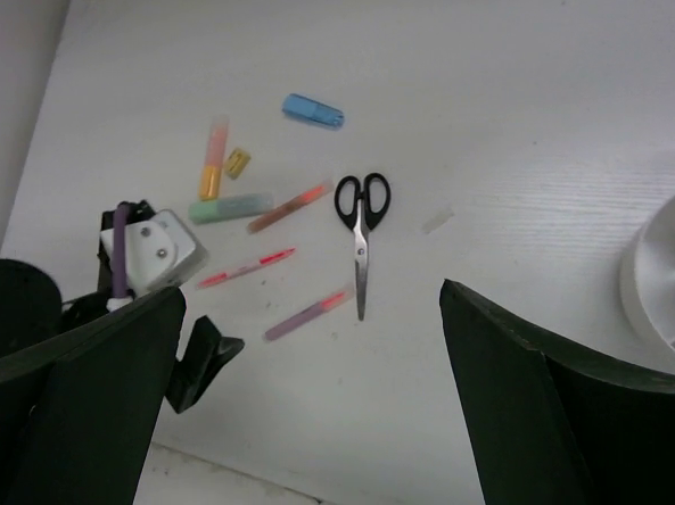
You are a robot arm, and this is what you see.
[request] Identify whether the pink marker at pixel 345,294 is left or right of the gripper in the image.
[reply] right
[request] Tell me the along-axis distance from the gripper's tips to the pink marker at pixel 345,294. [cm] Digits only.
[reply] 17.8
